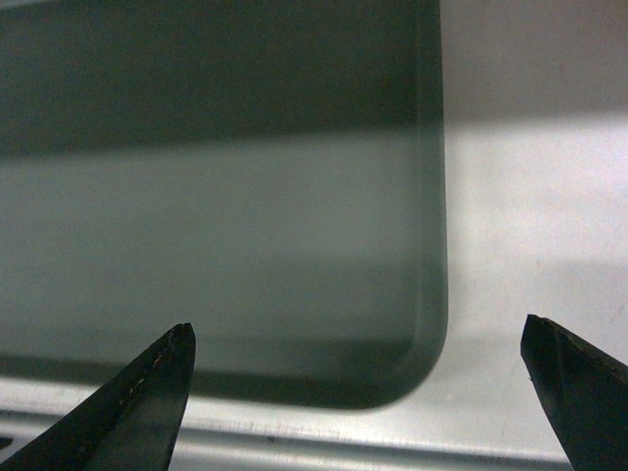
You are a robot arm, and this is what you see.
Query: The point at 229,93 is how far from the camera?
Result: Approximately 21.6 cm
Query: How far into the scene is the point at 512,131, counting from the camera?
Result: Approximately 17.3 cm
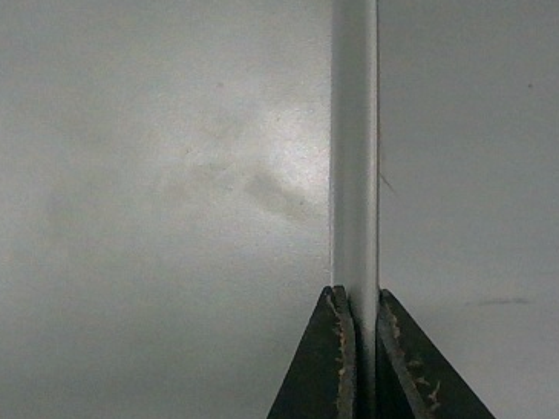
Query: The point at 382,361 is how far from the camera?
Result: Approximately 8.3 cm
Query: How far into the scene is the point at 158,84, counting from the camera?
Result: Approximately 12.4 cm
